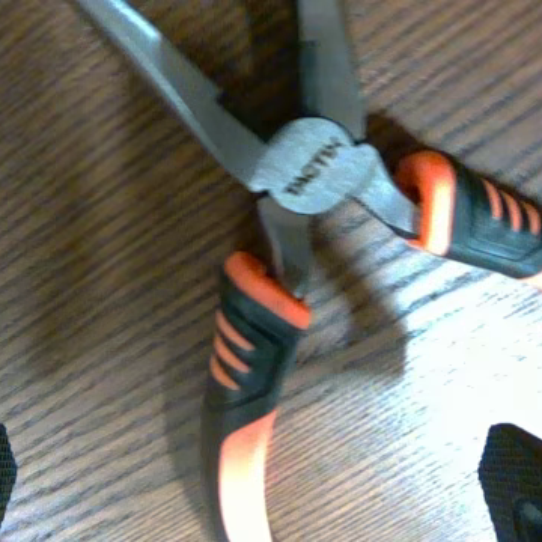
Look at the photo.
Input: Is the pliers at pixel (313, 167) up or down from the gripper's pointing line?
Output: up
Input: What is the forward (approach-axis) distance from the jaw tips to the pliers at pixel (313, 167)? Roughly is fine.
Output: approximately 0.01 m
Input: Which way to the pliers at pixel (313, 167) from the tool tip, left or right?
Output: right
